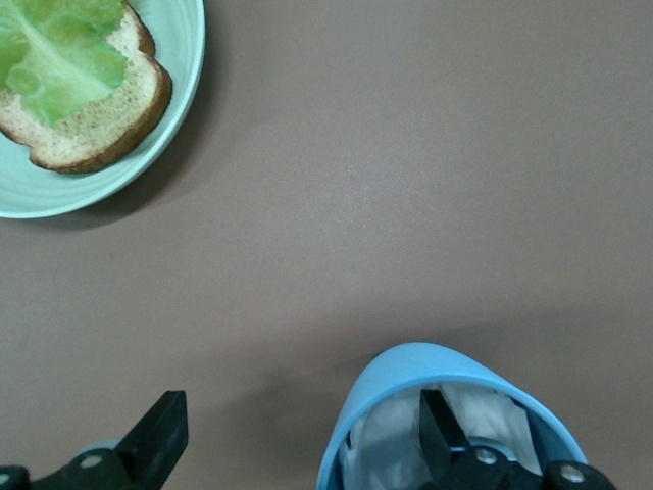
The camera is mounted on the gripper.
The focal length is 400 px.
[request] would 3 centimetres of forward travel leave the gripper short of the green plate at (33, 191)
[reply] yes
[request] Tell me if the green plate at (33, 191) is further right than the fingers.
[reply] no
